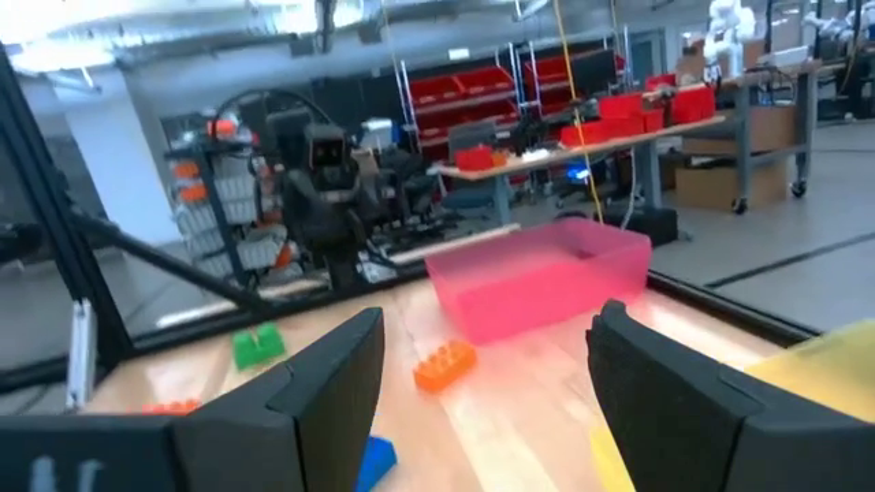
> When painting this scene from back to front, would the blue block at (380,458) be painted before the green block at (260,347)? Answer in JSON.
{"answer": "no"}
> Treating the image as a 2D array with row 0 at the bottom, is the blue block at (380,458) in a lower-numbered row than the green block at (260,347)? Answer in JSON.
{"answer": "yes"}
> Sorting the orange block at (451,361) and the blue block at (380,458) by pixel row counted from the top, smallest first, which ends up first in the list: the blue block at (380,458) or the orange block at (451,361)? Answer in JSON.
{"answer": "the orange block"}
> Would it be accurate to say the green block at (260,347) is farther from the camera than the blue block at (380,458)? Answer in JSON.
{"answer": "yes"}
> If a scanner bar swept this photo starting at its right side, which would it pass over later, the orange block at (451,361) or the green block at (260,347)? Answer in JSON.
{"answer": "the green block"}
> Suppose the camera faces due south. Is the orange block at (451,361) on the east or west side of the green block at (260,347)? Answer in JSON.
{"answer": "west"}
